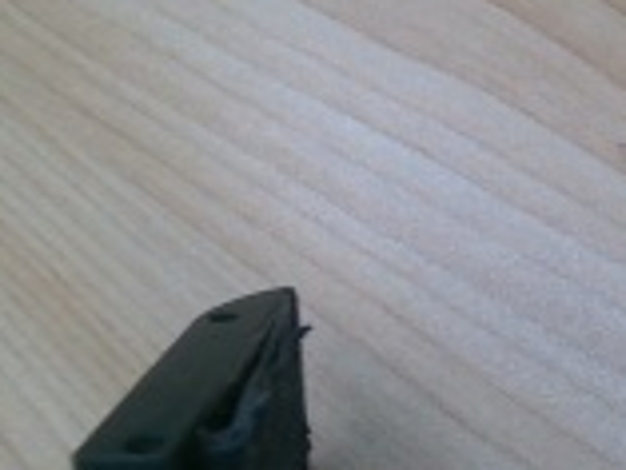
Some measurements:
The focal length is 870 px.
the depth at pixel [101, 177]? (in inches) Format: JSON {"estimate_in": 5.5}
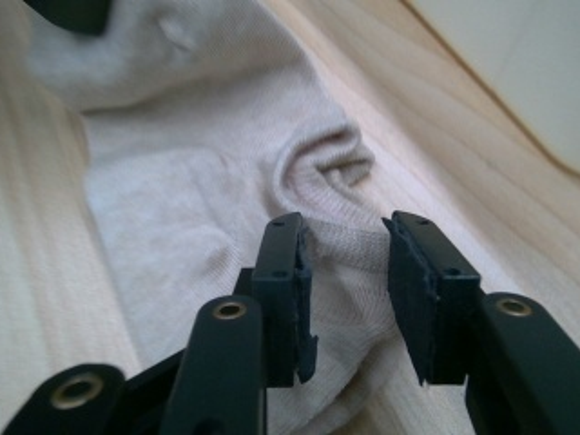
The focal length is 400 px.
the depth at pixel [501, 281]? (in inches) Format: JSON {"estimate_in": 4.6}
